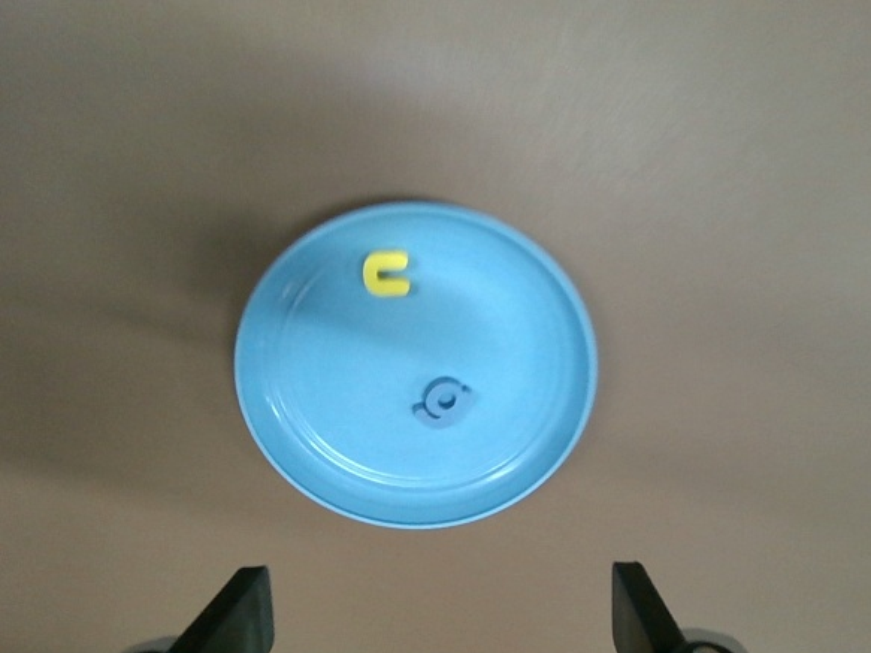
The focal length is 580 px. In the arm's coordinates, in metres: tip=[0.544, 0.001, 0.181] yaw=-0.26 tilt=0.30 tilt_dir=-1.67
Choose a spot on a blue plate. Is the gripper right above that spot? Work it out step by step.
Blue plate: at (416, 357)
Spot straight below the gripper: (442, 338)
Offset right in the picture ≈ -0.015 m
Offset up in the picture ≈ -0.012 m
Picture right, in the arm's axes = (cos(yaw), sin(yaw)) = (cos(-0.26), sin(-0.26)) = (0.966, -0.257)
Picture up, in the arm's axes = (-sin(yaw), cos(yaw)) = (0.257, 0.966)
Move = offset right × picture right + offset up × picture up = -0.015 × (0.966, -0.257) + (-0.012) × (0.257, 0.966) = (-0.018, -0.008) m
Goal = tip + move = (0.544, 0.001) + (-0.018, -0.008) = (0.526, -0.007) m
Length of the move = √((-0.018)² + (-0.008)²) = 0.01970 m
Lined up (within 0.02 m)? 0.01970 < 0.02, so yes
